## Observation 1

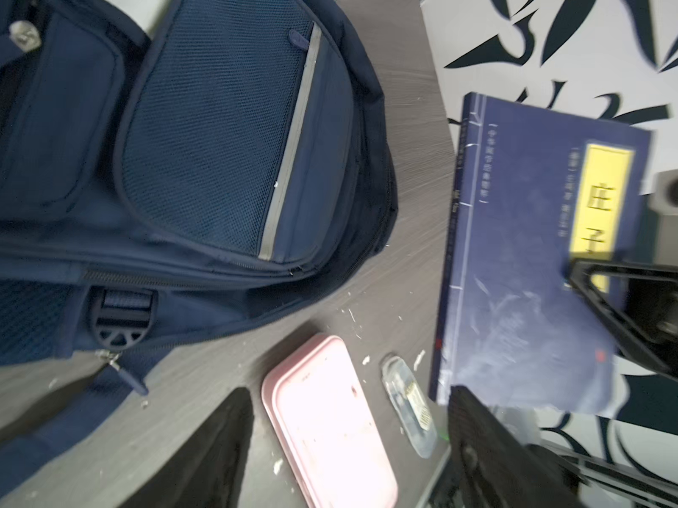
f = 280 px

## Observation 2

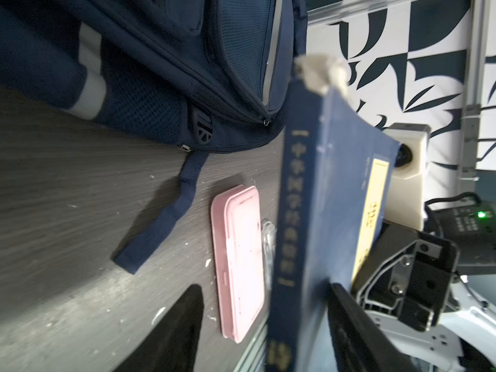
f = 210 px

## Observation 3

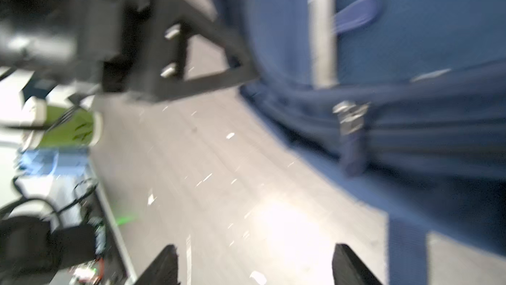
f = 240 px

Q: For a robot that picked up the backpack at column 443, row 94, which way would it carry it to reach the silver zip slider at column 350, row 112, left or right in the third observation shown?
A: left
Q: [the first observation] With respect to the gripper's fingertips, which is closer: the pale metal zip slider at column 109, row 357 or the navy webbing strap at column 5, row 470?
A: pale metal zip slider
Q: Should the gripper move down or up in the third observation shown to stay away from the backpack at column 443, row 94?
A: down
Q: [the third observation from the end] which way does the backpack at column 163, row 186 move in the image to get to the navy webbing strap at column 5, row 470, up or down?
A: down
